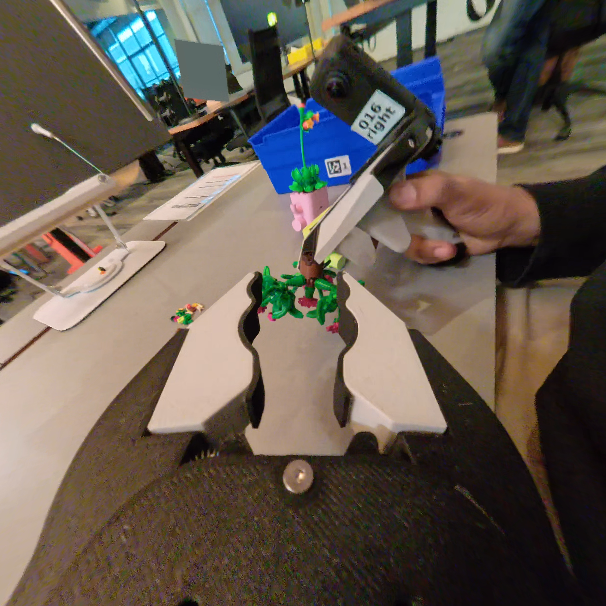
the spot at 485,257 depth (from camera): 23.8cm.
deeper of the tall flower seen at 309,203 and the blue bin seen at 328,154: The blue bin.
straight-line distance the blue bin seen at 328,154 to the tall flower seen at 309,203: 13.6cm.
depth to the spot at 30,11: 33.9cm.
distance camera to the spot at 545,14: 121.5cm.
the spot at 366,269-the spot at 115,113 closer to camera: The spot at 366,269.
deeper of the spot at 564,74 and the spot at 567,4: The spot at 564,74.
